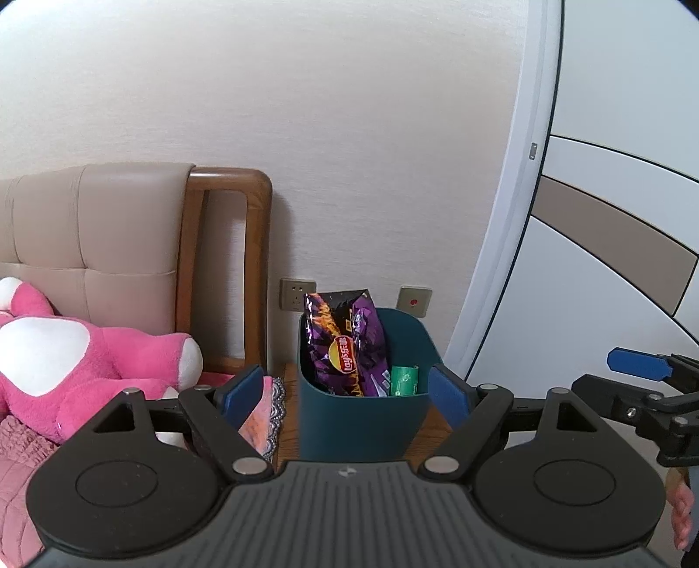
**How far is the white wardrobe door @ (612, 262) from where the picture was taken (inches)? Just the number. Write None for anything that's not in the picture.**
15.0

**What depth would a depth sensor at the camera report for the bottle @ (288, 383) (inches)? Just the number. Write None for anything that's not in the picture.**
None

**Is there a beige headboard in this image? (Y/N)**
Y.

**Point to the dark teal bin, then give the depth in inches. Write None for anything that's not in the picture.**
(363, 420), 17.6 in

